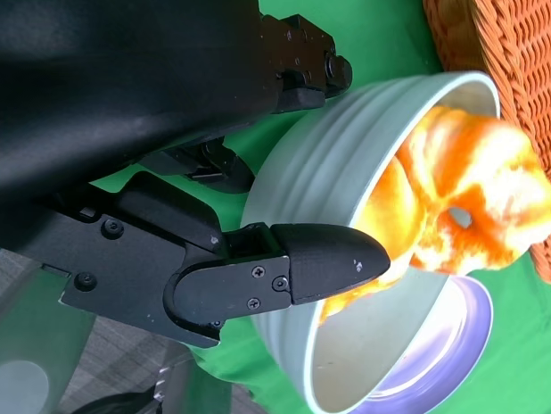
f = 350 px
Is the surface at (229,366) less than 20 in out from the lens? yep
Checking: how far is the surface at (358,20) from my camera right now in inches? 9.3 in
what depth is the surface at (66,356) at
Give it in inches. 13.8 in
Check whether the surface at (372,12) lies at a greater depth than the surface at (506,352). nope
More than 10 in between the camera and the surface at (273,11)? nope
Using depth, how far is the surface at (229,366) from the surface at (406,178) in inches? 9.3 in
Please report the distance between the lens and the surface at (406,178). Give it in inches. 6.8 in
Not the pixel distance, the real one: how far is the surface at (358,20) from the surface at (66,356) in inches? 15.8 in
